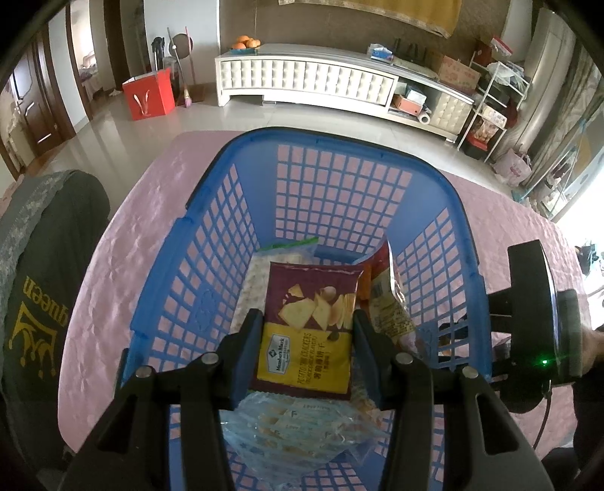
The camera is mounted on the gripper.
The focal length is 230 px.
What's the distance from my viewpoint to the spot at pixel [494, 159]?
128.0 cm
In this picture, how far from the camera is the spot at pixel [265, 362]?
10.3 cm
What's the depth to the spot at pixel [348, 300]?
11.3 cm
Of the spot at pixel [299, 217] and the spot at pixel [167, 111], which lies nearer to the camera?
The spot at pixel [299, 217]
How far off is the spot at pixel [464, 155] from whoever took this picture?
133.1 cm
What depth does the camera see the spot at pixel [177, 270] at?
10.8 cm
Tell me the distance between the spot at pixel [464, 155] and the spot at pixel [348, 300].
186.2 cm
